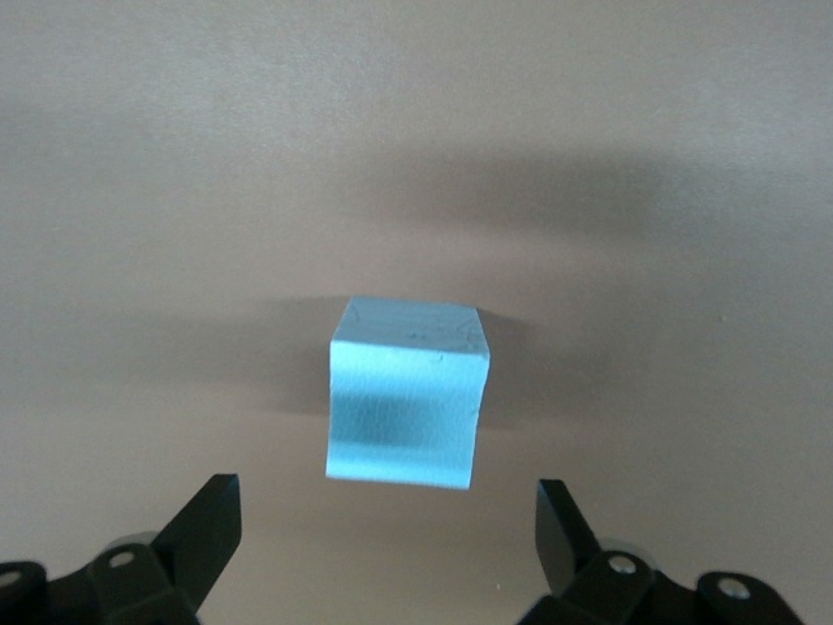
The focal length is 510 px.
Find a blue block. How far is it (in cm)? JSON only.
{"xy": [405, 397], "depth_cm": 18.4}
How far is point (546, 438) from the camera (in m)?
0.26
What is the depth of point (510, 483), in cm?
26.9
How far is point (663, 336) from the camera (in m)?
0.24
